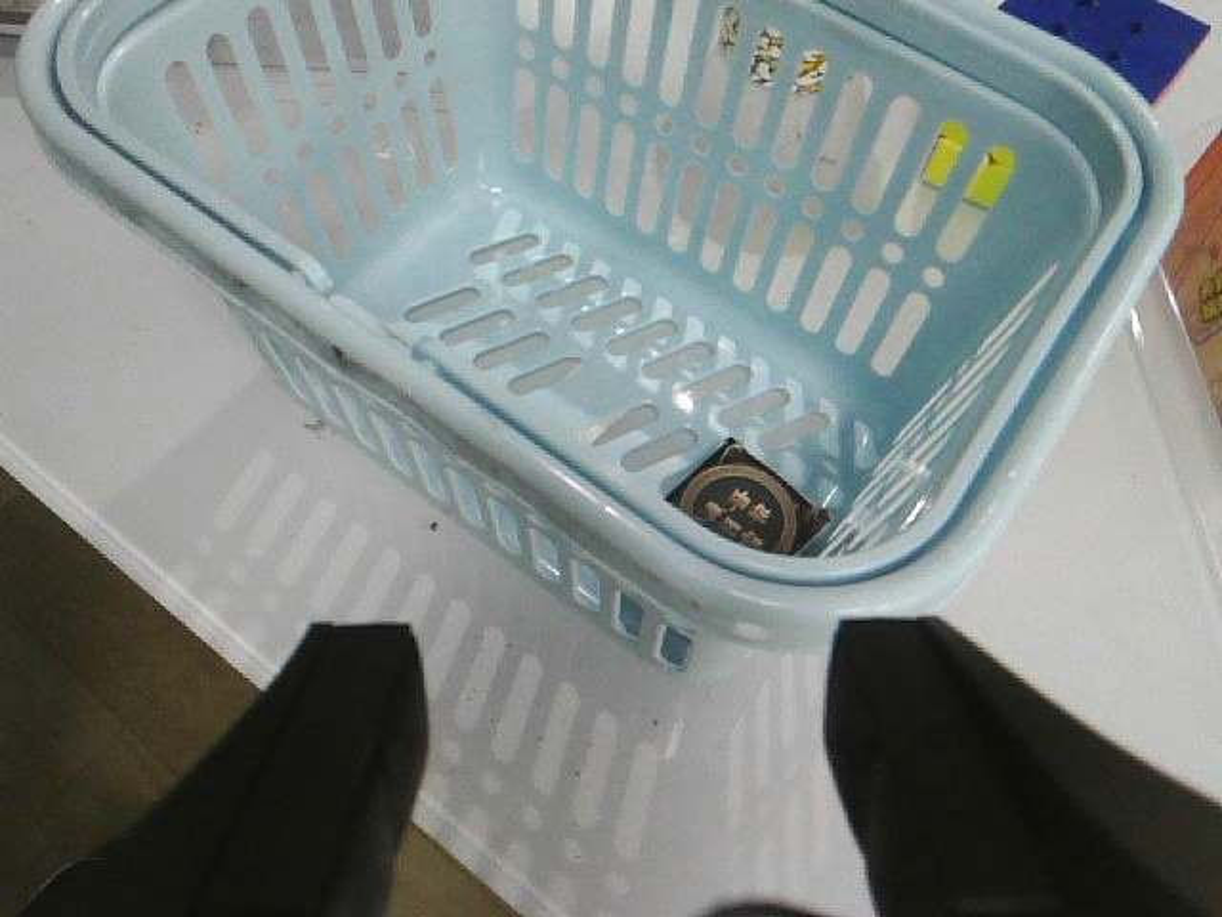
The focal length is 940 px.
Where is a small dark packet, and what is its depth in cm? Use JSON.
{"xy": [732, 495], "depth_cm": 39.0}
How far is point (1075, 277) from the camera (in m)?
0.262
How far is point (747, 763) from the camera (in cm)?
37.3
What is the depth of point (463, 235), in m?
0.484
